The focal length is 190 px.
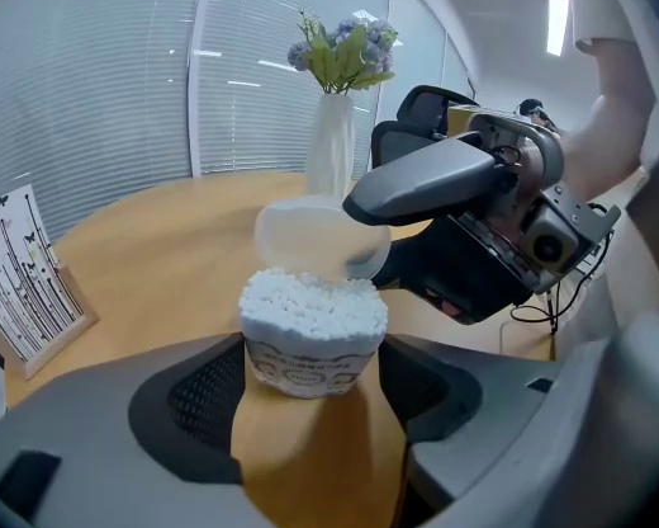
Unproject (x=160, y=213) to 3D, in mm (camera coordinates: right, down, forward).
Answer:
(-344, -93, 298)

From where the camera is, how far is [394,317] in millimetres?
181

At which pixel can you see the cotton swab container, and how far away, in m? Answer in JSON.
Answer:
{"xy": [311, 353], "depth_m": 0.079}

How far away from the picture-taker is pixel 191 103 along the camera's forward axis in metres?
0.442

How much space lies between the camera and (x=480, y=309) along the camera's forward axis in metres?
0.119

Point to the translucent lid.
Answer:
[311, 239]

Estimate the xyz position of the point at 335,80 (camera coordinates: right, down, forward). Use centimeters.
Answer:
(1.1, -23.8, 18.4)

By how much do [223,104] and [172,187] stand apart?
1.273 feet

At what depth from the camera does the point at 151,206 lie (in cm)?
32.6

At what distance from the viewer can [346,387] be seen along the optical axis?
0.111m

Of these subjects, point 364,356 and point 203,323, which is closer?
point 364,356

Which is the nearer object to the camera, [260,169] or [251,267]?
[251,267]

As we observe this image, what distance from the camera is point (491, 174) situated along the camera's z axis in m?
0.086

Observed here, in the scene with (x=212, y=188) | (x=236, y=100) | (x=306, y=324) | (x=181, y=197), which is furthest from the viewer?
(x=236, y=100)

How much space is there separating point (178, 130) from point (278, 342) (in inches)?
32.68

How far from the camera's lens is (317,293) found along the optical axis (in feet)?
0.308

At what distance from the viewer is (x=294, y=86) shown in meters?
0.649

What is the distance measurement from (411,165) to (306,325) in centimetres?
9.8

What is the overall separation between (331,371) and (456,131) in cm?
19.6
